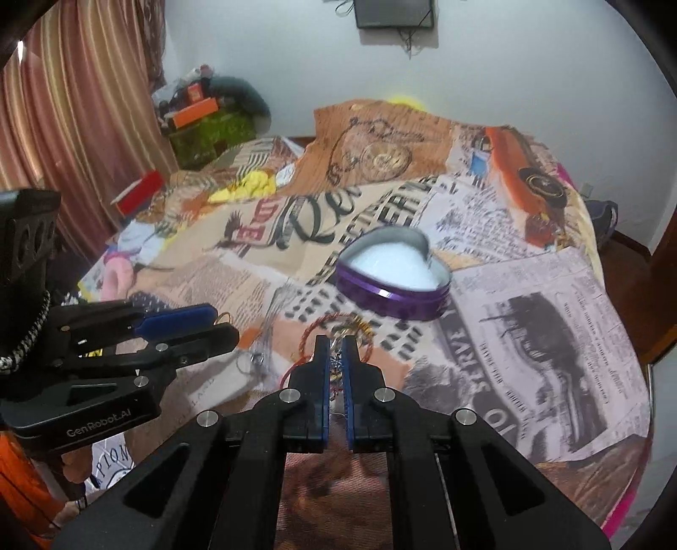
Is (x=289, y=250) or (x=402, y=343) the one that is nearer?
(x=402, y=343)

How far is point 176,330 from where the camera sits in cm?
14.6

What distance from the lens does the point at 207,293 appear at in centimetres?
26.5

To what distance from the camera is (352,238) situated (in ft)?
1.047

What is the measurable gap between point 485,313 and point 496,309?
0.015 meters

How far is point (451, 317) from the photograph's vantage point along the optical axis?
21.3 centimetres

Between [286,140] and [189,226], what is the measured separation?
0.745 m

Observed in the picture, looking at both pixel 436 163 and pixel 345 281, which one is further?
pixel 436 163

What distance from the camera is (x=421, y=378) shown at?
6.40 inches

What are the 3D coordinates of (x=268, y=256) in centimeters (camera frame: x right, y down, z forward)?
(-7.7, -2.9, 32.4)

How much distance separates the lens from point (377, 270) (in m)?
0.233

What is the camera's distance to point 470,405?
142mm

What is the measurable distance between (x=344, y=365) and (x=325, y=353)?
0.40 inches

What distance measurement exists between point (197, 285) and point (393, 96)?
144.4cm

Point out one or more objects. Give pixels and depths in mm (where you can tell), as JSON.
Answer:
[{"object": "bangle", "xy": [338, 334]}, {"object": "tin", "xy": [393, 275], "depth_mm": 228}]

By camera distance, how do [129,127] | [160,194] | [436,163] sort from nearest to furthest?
1. [436,163]
2. [160,194]
3. [129,127]

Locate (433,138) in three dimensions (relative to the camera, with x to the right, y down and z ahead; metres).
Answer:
(0.269, -0.364, 0.567)

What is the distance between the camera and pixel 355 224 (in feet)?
1.069
